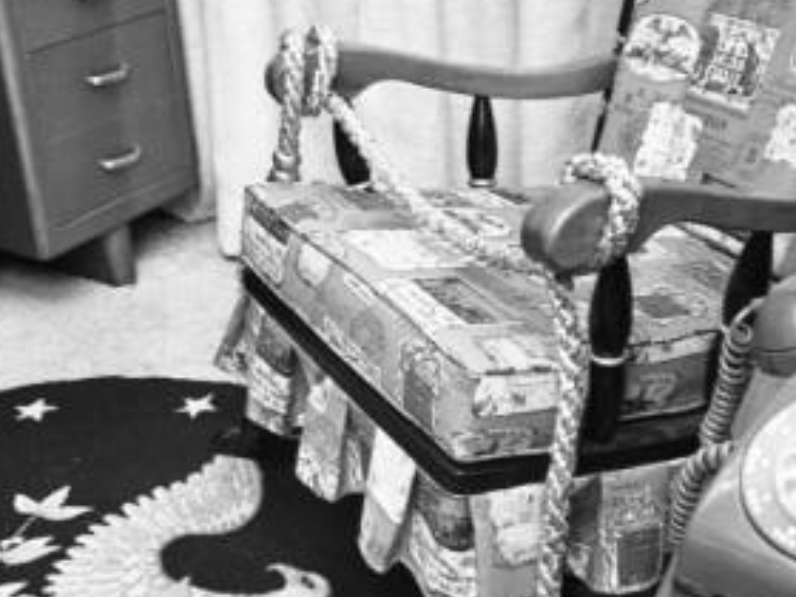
> the depth at the patchwork seat cushion @ 459,388? A rough figure will do.
Approx. 1.2 m.
> Taking depth into account, what's the distance between point 774,86 and the patchwork seat cushion @ 459,388? A rough figure will do.
Approx. 0.5 m.
> How far into the scene is point 476,35, counting from the camera? A rough figure will do.
Approx. 2.0 m.
> Relative to the camera, is point 774,86 farther off than point 106,32? (Y/N)
N.
> What depth would a depth sensor at the camera report for point 660,382? A rough figure will do.
Approx. 1.3 m.
